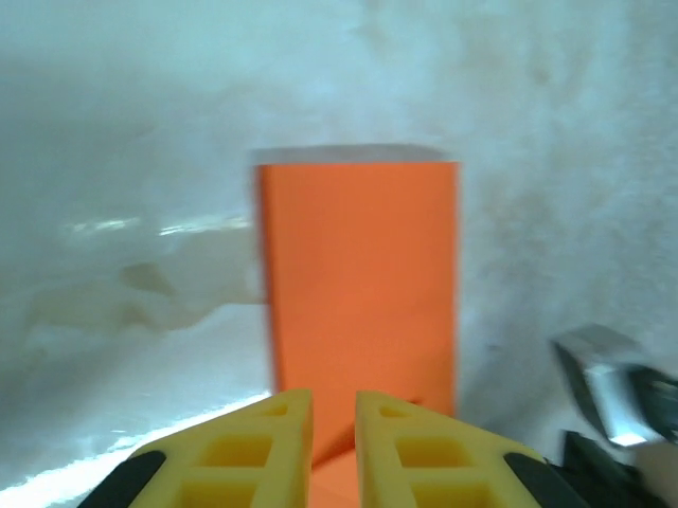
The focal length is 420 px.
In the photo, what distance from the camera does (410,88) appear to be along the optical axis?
6.32 inches

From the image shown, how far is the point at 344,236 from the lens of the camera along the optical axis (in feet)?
0.48

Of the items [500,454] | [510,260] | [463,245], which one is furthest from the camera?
[510,260]

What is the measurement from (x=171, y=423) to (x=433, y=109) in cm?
14.8

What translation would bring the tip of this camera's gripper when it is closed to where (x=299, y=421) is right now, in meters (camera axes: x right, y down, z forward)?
(-0.007, -0.005, -0.020)

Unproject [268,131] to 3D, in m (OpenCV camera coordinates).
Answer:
(-0.019, -0.038, 0.124)

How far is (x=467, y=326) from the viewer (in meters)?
0.20

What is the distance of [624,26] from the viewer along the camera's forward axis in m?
0.29

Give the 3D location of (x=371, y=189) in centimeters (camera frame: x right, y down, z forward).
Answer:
(1.4, -2.5, 15.2)

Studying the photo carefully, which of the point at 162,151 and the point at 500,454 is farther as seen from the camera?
the point at 162,151

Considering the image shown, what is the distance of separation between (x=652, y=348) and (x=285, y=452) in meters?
0.49

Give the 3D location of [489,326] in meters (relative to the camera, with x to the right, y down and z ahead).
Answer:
(0.081, 0.036, 0.215)

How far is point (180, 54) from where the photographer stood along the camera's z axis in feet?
0.35

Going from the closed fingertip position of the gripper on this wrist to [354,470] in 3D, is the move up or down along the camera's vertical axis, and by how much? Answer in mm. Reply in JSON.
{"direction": "down", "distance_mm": 47}

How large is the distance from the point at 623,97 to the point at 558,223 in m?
0.14

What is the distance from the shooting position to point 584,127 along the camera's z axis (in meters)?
0.27

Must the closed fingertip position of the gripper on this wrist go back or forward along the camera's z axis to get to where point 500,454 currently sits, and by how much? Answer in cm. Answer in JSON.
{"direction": "back", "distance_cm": 3.1}

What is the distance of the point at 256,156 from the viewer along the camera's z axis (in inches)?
4.82

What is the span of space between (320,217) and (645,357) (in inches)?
4.97

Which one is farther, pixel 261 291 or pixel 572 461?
pixel 572 461

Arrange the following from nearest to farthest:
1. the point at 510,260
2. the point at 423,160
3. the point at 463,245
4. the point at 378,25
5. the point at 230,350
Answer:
the point at 230,350
the point at 378,25
the point at 423,160
the point at 463,245
the point at 510,260

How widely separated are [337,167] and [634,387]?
133 millimetres

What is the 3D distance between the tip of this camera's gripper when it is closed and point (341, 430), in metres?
0.07

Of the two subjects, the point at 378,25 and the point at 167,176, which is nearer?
the point at 167,176

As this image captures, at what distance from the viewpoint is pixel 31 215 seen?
9.0cm

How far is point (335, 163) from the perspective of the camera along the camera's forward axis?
14.1 cm
